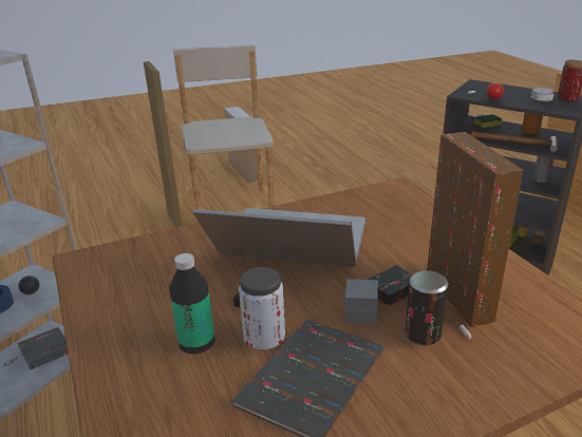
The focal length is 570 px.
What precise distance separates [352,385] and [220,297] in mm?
357

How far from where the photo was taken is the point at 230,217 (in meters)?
1.100

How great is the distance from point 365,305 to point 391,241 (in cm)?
31.2

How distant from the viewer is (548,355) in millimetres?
947

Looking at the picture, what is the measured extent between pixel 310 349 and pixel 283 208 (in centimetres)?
55.0

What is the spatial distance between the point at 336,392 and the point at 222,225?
417 mm

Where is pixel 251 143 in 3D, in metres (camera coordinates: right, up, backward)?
(-0.194, 0.377, -2.868)

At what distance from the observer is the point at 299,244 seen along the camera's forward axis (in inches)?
45.62

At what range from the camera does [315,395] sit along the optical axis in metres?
0.883

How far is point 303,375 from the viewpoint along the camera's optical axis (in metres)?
0.922

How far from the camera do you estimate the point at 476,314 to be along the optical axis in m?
1.007

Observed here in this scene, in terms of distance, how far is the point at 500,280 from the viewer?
983mm

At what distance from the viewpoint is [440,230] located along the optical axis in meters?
1.082

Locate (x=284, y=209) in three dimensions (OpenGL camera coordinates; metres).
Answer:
(-0.016, 0.023, -1.456)

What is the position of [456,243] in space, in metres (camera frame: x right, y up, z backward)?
(0.307, -0.046, -1.027)

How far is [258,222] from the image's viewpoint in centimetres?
109.7

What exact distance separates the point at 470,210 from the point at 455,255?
11.4 centimetres
